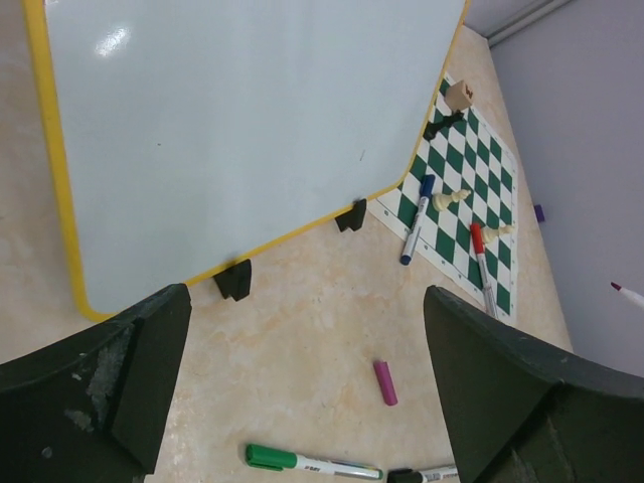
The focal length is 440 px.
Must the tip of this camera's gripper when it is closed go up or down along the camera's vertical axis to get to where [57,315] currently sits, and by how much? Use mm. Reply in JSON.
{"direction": "down", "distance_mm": 24}

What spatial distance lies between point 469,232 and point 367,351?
0.272 m

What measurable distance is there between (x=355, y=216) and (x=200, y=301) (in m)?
0.170

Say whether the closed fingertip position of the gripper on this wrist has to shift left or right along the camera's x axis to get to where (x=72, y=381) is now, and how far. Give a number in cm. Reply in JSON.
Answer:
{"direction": "left", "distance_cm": 3.9}

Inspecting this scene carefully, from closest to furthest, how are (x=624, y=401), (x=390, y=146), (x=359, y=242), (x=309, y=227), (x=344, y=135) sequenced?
(x=624, y=401) → (x=344, y=135) → (x=309, y=227) → (x=390, y=146) → (x=359, y=242)

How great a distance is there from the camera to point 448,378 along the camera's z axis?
0.126 m

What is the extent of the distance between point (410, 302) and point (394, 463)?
16.0 centimetres

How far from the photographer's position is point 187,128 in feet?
0.715

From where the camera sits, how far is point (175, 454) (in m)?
0.271

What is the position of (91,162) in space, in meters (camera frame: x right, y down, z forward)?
(-0.102, -0.035, 0.186)

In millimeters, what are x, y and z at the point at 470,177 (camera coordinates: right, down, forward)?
(217, -94, 648)

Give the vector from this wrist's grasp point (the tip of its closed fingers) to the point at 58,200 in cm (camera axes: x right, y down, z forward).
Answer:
(-10.9, -3.7, 3.5)

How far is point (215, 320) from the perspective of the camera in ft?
1.026

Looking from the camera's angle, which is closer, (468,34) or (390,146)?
(390,146)

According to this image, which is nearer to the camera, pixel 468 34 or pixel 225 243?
pixel 225 243

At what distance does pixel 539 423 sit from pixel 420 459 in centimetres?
39.4

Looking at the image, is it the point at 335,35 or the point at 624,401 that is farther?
the point at 335,35

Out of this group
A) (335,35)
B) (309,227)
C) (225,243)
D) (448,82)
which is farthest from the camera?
(448,82)

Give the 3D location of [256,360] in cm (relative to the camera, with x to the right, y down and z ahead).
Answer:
(-5.0, 9.0, 32.8)

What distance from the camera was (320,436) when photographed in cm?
35.2

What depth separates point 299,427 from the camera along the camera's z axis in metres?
0.340

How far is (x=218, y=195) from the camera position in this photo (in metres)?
0.261

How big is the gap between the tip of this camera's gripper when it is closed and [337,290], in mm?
259

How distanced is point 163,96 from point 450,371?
0.168 m

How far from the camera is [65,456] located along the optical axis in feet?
0.251

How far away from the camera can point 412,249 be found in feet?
1.589

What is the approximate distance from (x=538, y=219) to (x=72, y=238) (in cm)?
82.7
